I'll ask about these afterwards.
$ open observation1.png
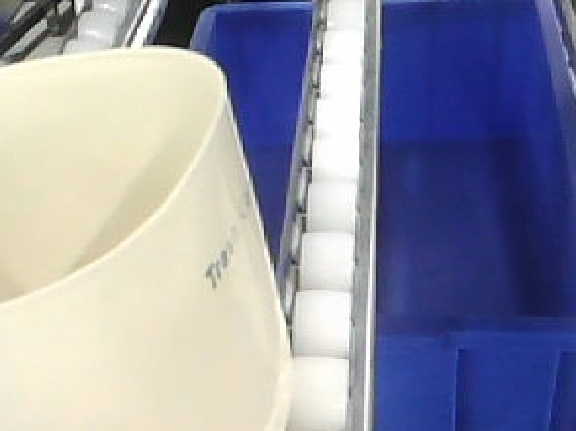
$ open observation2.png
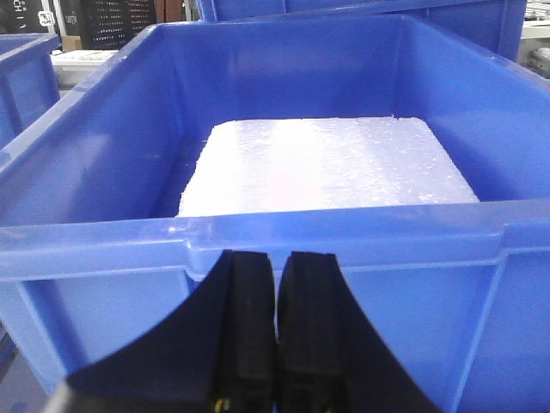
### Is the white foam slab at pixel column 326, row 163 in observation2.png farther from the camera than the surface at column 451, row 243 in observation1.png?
No

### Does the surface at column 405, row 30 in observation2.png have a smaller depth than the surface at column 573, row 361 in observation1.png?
Yes

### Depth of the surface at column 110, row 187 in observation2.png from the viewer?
34 centimetres

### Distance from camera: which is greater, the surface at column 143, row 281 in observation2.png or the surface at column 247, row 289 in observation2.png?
The surface at column 143, row 281 in observation2.png

